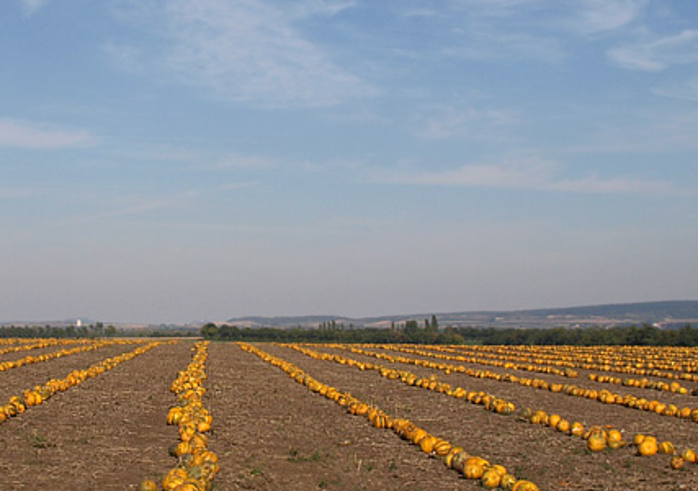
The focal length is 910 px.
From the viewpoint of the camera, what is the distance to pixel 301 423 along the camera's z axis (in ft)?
57.6

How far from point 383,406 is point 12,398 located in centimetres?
829

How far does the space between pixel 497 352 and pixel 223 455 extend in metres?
41.0

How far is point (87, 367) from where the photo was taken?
3182 cm

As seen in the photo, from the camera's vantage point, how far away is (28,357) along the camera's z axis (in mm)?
37701

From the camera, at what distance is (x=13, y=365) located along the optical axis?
31699 mm

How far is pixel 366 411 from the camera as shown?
61.8 feet

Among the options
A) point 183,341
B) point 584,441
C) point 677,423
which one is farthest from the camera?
point 183,341

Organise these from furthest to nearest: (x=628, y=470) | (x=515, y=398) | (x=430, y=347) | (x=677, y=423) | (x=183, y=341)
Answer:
(x=183, y=341)
(x=430, y=347)
(x=515, y=398)
(x=677, y=423)
(x=628, y=470)

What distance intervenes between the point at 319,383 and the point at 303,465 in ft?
42.9

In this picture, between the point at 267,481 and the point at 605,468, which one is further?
the point at 605,468

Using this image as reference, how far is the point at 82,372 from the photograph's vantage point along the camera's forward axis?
28.4 metres

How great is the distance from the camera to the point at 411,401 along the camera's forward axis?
22.1 meters

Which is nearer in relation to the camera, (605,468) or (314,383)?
(605,468)

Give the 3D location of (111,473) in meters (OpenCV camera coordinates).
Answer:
(-3.20, 3.08, 12.09)

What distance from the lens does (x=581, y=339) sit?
78.3 meters

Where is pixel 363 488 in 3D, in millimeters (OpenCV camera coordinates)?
(133, 2997, 11639)

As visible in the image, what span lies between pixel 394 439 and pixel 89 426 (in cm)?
544

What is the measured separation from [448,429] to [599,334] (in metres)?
63.9

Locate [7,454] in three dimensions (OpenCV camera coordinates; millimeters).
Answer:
(-5086, 3135, 13136)

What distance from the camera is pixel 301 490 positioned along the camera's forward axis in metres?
11.4

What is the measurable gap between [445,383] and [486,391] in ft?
7.45

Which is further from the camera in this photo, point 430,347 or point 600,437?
point 430,347
